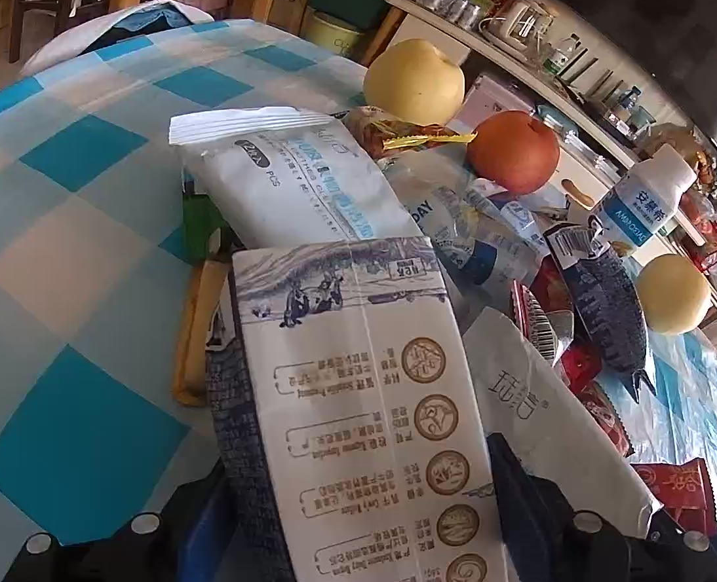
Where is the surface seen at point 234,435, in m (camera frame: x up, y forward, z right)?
(-0.033, 0.086, -0.029)

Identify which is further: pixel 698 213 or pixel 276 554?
pixel 698 213

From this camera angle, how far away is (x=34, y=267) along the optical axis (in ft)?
0.40

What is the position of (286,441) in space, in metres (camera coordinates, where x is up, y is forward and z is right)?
(-0.031, 0.078, -0.015)

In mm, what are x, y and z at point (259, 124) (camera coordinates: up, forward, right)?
(73, 161, -42)

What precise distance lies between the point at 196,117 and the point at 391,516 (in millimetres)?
148

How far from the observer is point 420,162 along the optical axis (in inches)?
11.53

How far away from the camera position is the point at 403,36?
116.4 centimetres

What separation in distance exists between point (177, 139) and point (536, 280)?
0.18 meters

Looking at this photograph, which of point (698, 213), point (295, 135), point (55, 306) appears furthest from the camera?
point (698, 213)

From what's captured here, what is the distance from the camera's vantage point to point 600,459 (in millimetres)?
128

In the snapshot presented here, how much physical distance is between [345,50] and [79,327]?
151.0 cm

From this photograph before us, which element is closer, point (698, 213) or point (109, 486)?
point (109, 486)

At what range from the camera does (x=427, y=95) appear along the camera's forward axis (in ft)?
0.90

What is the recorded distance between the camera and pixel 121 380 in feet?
0.38

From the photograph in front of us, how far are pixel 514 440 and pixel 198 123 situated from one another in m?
0.17

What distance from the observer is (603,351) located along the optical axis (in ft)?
0.64

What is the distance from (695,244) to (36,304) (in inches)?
70.62

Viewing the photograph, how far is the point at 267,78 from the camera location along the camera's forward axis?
0.943 feet

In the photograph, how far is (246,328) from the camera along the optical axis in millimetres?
85

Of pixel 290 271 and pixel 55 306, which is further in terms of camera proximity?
pixel 55 306

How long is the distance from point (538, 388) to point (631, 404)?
0.16 m

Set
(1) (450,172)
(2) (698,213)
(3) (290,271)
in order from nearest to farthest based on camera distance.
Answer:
(3) (290,271), (1) (450,172), (2) (698,213)
